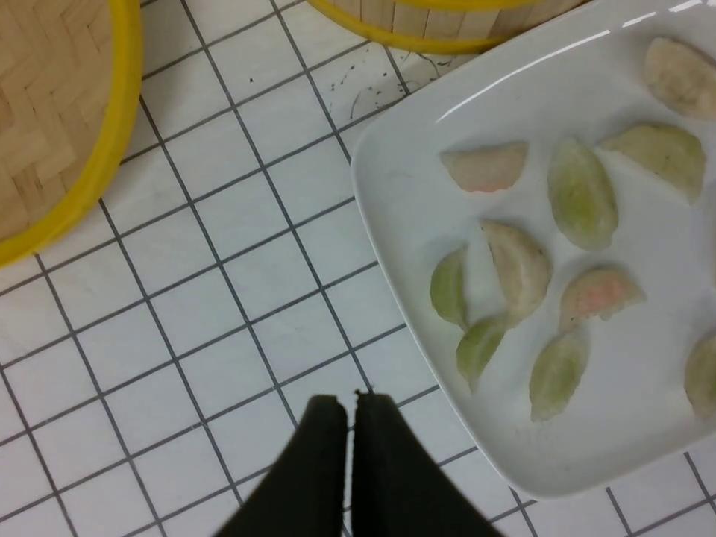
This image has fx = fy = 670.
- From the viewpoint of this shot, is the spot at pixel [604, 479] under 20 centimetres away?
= no
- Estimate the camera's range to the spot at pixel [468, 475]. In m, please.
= 0.384
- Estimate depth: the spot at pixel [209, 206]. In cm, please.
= 39.5
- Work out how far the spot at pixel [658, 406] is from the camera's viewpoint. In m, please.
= 0.384
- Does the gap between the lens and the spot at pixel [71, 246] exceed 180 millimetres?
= yes
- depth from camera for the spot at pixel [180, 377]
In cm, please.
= 39.0
